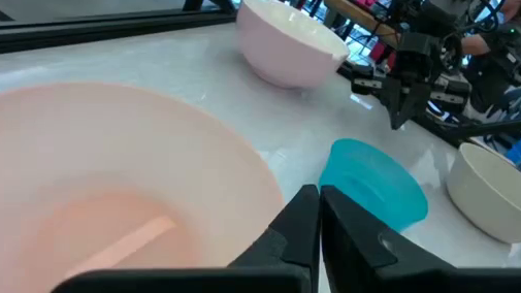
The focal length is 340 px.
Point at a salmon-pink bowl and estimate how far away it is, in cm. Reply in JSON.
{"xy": [109, 181], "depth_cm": 25.6}
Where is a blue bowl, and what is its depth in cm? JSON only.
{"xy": [363, 172], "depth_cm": 42.6}
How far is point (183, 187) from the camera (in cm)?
27.9
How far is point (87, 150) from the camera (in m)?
0.248
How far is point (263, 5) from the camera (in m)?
0.585
